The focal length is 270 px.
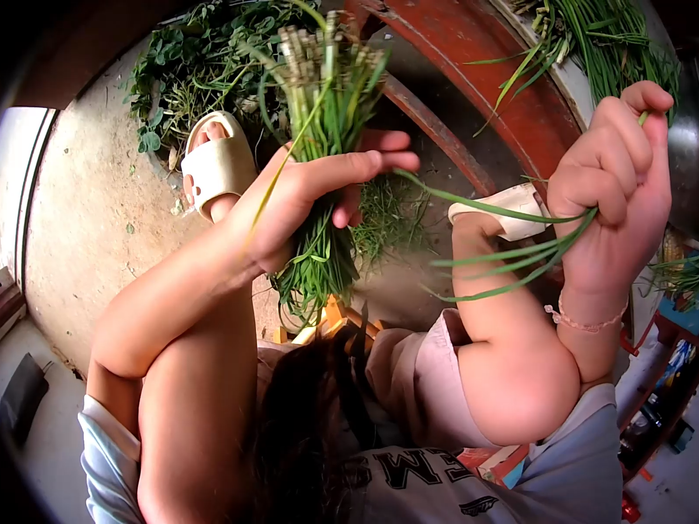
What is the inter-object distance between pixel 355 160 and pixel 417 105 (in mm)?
337

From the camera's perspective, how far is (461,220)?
546 millimetres

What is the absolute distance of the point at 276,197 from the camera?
139 millimetres

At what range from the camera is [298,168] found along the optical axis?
5.43 inches

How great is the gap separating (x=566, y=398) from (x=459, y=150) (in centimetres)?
42.0

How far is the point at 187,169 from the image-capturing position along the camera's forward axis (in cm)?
31.2

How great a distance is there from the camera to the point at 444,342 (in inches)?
12.00

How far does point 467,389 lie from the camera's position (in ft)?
0.778

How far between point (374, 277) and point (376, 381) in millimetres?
436

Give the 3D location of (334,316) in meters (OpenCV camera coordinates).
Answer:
(-0.034, 0.118, 0.581)

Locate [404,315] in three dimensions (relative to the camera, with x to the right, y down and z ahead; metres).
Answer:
(0.168, 0.165, 0.807)

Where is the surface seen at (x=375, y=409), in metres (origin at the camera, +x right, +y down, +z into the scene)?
(0.031, 0.208, 0.337)

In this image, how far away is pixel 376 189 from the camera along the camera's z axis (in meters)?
0.697

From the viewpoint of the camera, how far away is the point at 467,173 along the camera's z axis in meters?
0.444

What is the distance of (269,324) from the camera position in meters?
0.778
